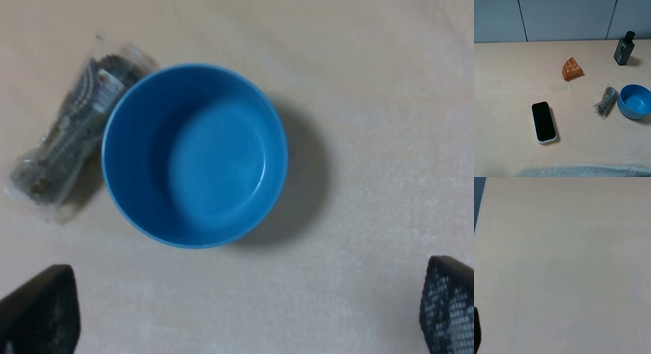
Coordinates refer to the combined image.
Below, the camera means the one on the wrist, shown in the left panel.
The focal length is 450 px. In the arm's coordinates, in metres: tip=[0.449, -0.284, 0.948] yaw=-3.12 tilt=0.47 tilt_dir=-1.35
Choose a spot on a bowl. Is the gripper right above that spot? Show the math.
Bowl: at (194, 155)
Going straight down, the gripper lands at: (260, 236)
Gap right in the picture ≈ -0.049 m
Gap up in the picture ≈ 0.059 m
Picture right, in the arm's axes = (cos(yaw), sin(yaw)) = (cos(-3.12), sin(-3.12)) = (-1.000, -0.022)
Picture up, in the arm's axes = (-sin(yaw), cos(yaw)) = (0.022, -1.000)
Move = gap right × picture right + gap up × picture up = -0.049 × (-1.000, -0.022) + 0.059 × (0.022, -1.000) = (0.050, -0.058) m
Goal = tip + move = (0.449, -0.284) + (0.050, -0.058) = (0.499, -0.342) m
Length of the move = √(0.050² + (-0.058)²) = 0.077 m
Lined up (within 0.02 m)? 0.077 ≥ 0.02, so no
